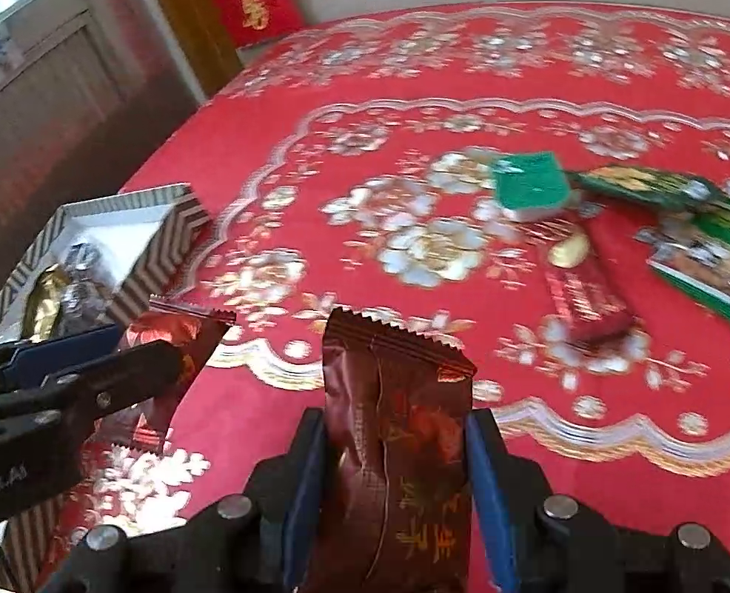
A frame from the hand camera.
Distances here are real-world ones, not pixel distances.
direct distance point (320, 272)–point (729, 138) ... 0.318 meters
real distance point (389, 563) to the brown candy packet @ (392, 468) ... 0.024 meters
the brown candy packet @ (392, 468) or point (320, 272) farther away ... point (320, 272)
camera-nearest of point (21, 245) and point (530, 474) ... point (530, 474)
